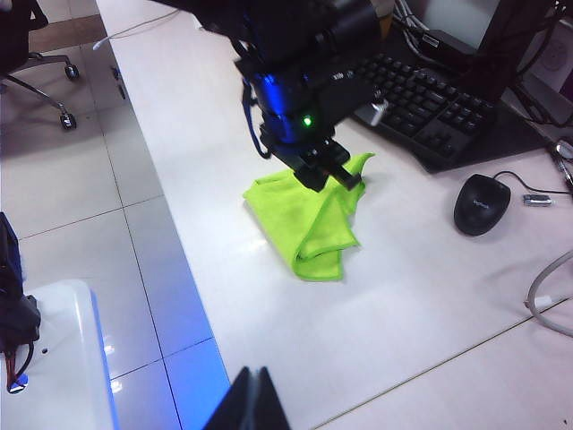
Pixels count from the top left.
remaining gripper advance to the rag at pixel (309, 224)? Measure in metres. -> 0.370 metres
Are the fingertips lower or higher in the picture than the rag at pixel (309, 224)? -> lower
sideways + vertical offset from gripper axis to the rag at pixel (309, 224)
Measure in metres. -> 0.024 metres right, 0.199 metres down
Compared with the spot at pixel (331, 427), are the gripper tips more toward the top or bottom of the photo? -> top
